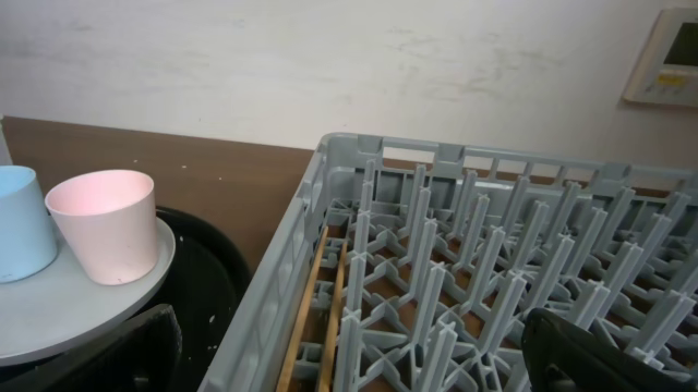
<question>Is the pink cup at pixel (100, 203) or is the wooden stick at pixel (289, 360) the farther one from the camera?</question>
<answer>the pink cup</answer>
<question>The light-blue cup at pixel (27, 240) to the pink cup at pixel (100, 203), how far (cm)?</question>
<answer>about 6.4 centimeters</answer>
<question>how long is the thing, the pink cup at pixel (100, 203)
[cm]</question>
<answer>about 10.1 centimeters</answer>
